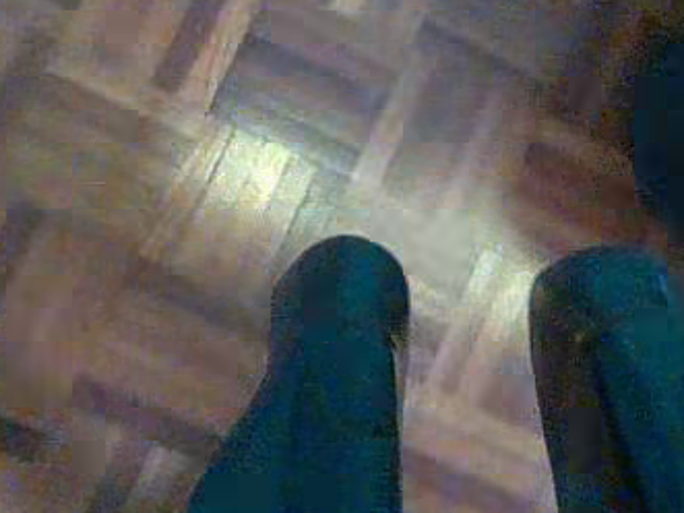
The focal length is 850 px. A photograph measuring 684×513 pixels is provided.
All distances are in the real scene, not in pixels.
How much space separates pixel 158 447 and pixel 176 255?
137 millimetres

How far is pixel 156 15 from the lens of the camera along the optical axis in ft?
2.10

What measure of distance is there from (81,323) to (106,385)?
0.156 feet

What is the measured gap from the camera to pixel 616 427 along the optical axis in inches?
2.71

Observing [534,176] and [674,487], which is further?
[534,176]

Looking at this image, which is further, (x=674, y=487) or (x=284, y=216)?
(x=284, y=216)

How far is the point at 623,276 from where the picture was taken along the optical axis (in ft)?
0.30

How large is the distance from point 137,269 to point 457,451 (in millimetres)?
268

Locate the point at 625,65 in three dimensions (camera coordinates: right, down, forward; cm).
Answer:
(22.9, -15.4, 66.2)

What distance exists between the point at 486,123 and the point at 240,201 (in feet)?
0.65

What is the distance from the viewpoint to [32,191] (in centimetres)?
62.2

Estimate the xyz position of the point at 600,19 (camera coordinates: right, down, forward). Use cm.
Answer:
(20.9, -19.1, 66.4)

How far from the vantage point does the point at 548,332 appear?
0.09m

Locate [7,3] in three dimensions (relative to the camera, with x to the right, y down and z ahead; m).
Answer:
(-0.245, -0.186, 0.635)

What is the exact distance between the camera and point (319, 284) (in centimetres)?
9.4

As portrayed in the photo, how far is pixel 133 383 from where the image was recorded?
613mm

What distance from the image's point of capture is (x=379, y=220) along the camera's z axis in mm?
636

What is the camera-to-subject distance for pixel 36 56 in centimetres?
63.3

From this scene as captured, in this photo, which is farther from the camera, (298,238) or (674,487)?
(298,238)

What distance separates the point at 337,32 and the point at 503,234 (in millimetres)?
202

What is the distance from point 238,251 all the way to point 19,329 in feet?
0.53
